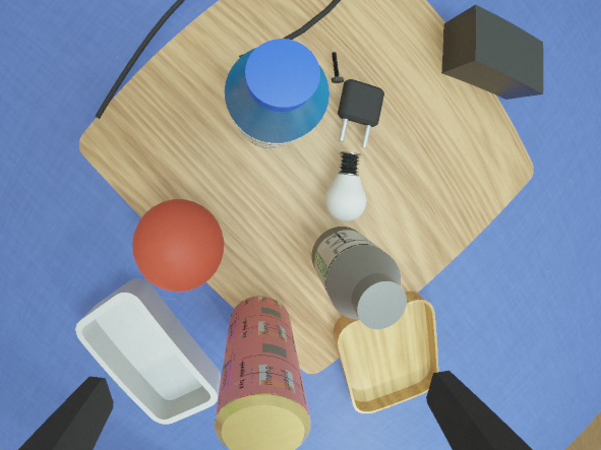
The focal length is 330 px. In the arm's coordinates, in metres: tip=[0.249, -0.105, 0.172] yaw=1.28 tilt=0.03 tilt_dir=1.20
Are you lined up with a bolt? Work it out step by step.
Bolt: at (336, 70)
Spot straight below the gripper: (261, 241)
Gap right in the picture ≈ 0.060 m
Gap up in the picture ≈ 0.138 m
Picture right, in the arm's axes = (cos(yaw), sin(yaw)) = (cos(1.28), sin(1.28)) = (0.287, 0.958)
Picture up, in the arm's axes = (-sin(yaw), cos(yaw)) = (-0.958, 0.287)
Move = gap right × picture right + gap up × picture up = 0.060 × (0.287, 0.958) + 0.138 × (-0.958, 0.287) = (-0.115, 0.097) m
Goal = tip + move = (0.249, -0.105) + (-0.115, 0.097) = (0.134, -0.008) m
Length of the move = √((-0.115)² + 0.097²) = 0.150 m
Lined up (within 0.02 m)? 0.150 ≥ 0.02, so no
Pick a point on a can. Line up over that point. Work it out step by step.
Can: at (261, 383)
Spot straight below the gripper: (261, 241)
Gap right in the picture ≈ -0.003 m
Gap up in the picture ≈ -0.046 m
Picture right, in the arm's axes = (cos(yaw), sin(yaw)) = (cos(1.28), sin(1.28)) = (0.287, 0.958)
Picture up, in the arm's axes = (-sin(yaw), cos(yaw)) = (-0.958, 0.287)
Move = gap right × picture right + gap up × picture up = -0.003 × (0.287, 0.958) + (-0.046) × (-0.958, 0.287) = (0.043, -0.016) m
Goal = tip + move = (0.249, -0.105) + (0.043, -0.016) = (0.292, -0.121) m
Length of the move = √(0.043² + (-0.016)²) = 0.046 m
Lined up before the move (within 0.02 m)? 0.046 ≥ 0.02, so no
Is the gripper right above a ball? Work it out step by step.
Ball: at (178, 245)
Spot straight below the gripper: (261, 241)
Gap right in the picture ≈ -0.052 m
Gap up in the picture ≈ 0.016 m
Picture right, in the arm's axes = (cos(yaw), sin(yaw)) = (cos(1.28), sin(1.28)) = (0.287, 0.958)
Picture up, in the arm's axes = (-sin(yaw), cos(yaw)) = (-0.958, 0.287)
Move = gap right × picture right + gap up × picture up = -0.052 × (0.287, 0.958) + 0.016 × (-0.958, 0.287) = (-0.030, -0.045) m
Goal = tip + move = (0.249, -0.105) + (-0.030, -0.045) = (0.219, -0.150) m
Length of the move = √((-0.030)² + (-0.045)²) = 0.054 m
Lined up (within 0.02 m)? 0.054 ≥ 0.02, so no
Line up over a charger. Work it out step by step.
Charger: at (360, 107)
Spot straight below the gripper: (261, 241)
Gap right in the picture ≈ 0.076 m
Gap up in the picture ≈ 0.107 m
Picture right, in the arm's axes = (cos(yaw), sin(yaw)) = (cos(1.28), sin(1.28)) = (0.287, 0.958)
Picture up, in the arm's axes = (-sin(yaw), cos(yaw)) = (-0.958, 0.287)
Move = gap right × picture right + gap up × picture up = 0.076 × (0.287, 0.958) + 0.107 × (-0.958, 0.287) = (-0.081, 0.104) m
Goal = tip + move = (0.249, -0.105) + (-0.081, 0.104) = (0.168, -0.001) m
Length of the move = √((-0.081)² + 0.104²) = 0.132 m
Lined up before the move (within 0.02 m)? 0.132 ≥ 0.02, so no
